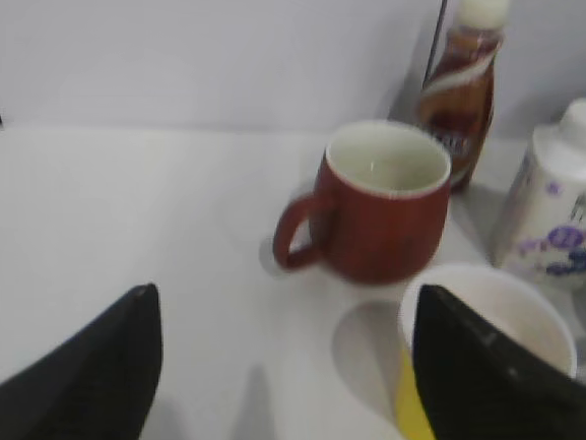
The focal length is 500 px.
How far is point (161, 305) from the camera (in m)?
0.32
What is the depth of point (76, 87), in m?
0.46
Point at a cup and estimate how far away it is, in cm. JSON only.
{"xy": [374, 210], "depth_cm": 29.0}
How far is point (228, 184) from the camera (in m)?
0.41
